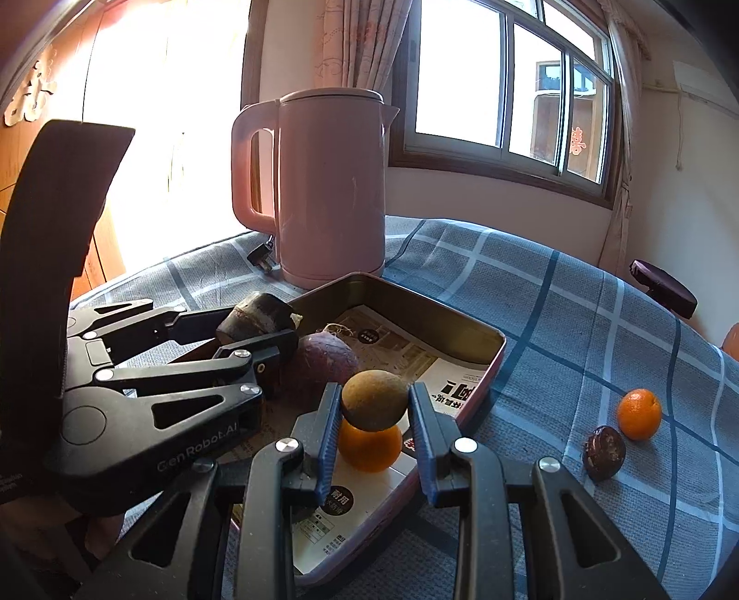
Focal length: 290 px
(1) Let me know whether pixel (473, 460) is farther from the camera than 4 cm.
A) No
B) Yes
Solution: B
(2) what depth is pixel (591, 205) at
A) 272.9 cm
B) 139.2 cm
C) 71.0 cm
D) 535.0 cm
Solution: B
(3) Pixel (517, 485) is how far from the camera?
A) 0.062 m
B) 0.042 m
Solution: A
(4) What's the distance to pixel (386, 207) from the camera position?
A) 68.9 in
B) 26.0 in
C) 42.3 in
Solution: C
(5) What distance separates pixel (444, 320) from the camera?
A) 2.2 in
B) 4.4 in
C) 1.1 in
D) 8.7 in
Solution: D
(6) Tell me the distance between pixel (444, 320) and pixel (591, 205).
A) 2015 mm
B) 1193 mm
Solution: A
